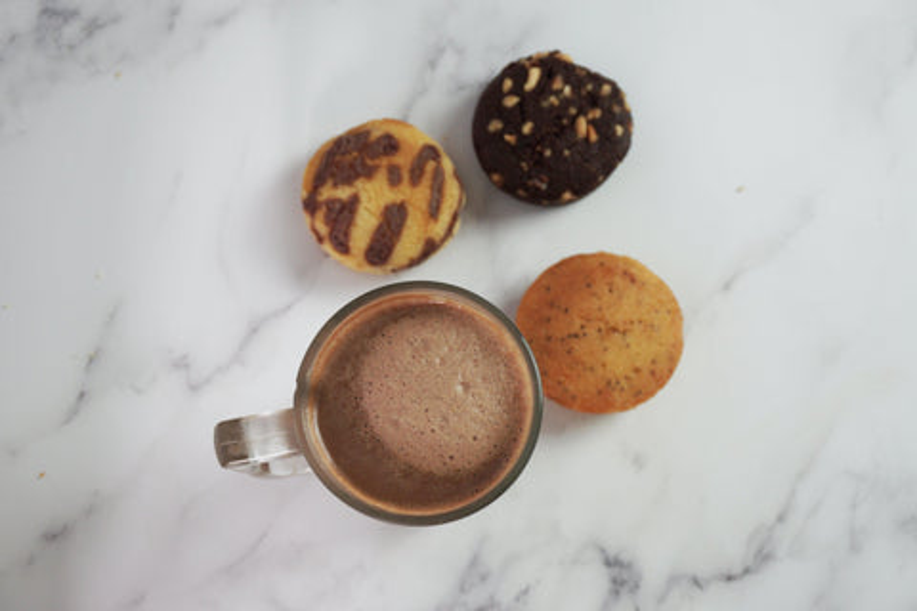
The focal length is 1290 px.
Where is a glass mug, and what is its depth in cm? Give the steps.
Pixel: (402, 407)
Opposite edges: (218, 457), (535, 373)
Apparent size = sqrt((535 - 218)**2 + (457 - 373)**2) = 328 px
Physical size ~ 11.5 cm
Depth = focal length * physical size / apparent size = 1290 * 11.5 / 328 = 45.2 cm
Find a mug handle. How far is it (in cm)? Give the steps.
Pixel: (260, 445)
Opposite edges: (214, 440), (300, 451)
Apparent size = sqrt((300 - 214)**2 + (451 - 440)**2) = 87 px
Physical size ~ 3.1 cm
Depth = focal length * physical size / apparent size = 1290 * 3.1 / 87 = 46.0 cm
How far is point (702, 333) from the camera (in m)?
0.522
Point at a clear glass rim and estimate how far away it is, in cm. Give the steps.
Pixel: (316, 443)
Opposite edges: (297, 434), (537, 371)
Apparent size = sqrt((537 - 297)**2 + (434 - 371)**2) = 248 px
Physical size ~ 8.7 cm
Depth = focal length * physical size / apparent size = 1290 * 8.7 / 248 = 45.3 cm
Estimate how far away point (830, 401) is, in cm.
52.5
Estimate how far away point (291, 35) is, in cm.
52.6
